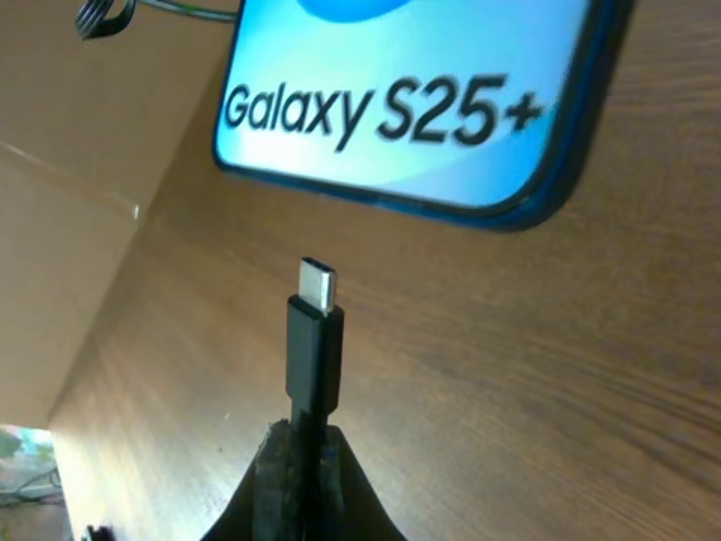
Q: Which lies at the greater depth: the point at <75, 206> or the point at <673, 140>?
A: point at <75, 206>
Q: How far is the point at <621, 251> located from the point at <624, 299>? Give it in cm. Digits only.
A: 2.5
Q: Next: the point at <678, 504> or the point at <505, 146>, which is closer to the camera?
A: point at <505, 146>
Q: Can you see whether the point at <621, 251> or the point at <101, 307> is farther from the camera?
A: point at <101, 307>
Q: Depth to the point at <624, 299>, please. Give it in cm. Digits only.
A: 24.4
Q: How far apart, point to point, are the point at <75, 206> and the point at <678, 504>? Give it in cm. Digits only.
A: 77.3
